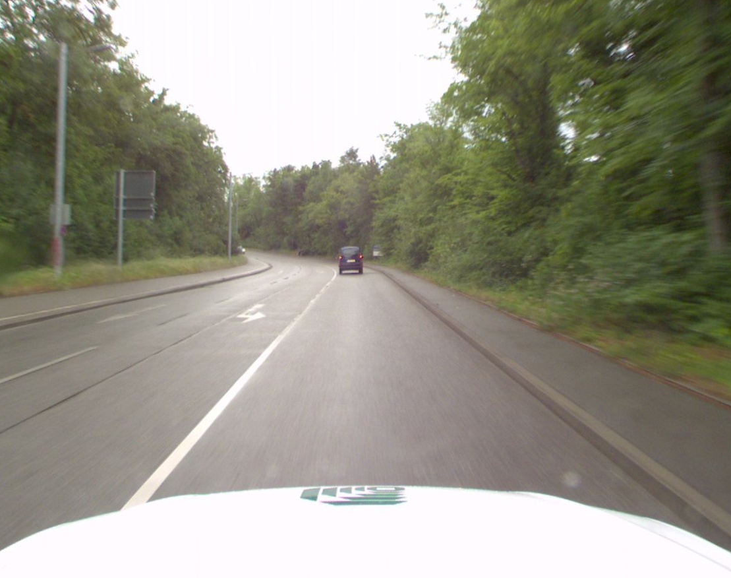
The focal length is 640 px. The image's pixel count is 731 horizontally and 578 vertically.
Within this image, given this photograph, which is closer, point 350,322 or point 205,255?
point 350,322

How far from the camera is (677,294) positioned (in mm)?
9580

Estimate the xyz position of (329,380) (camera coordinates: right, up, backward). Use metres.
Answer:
(-0.43, -1.02, -7.44)

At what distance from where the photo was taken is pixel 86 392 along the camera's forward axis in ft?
22.5

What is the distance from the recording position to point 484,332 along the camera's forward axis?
10864mm

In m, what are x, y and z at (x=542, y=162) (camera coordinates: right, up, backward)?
(5.90, 4.19, -21.36)

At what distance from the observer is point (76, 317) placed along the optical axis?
1511 centimetres

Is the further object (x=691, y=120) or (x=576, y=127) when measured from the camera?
(x=576, y=127)

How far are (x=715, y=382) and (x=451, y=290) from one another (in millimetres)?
15882

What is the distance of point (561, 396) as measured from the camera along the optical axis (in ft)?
20.0

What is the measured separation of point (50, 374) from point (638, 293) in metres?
7.95

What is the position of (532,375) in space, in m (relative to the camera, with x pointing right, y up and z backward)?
(1.79, -0.90, -7.01)

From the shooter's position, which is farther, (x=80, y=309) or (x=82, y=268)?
(x=82, y=268)

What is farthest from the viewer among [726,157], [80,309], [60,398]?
[80,309]

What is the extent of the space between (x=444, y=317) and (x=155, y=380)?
7.19m

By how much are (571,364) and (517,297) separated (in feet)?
27.9

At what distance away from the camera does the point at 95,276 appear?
82.2 ft

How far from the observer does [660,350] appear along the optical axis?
7.99 m

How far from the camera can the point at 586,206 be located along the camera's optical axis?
622 inches

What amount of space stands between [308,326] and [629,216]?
8.13 meters

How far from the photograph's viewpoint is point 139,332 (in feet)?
39.9

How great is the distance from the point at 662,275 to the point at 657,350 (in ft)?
9.59

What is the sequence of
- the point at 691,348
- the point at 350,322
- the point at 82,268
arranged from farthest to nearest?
the point at 82,268 > the point at 350,322 > the point at 691,348
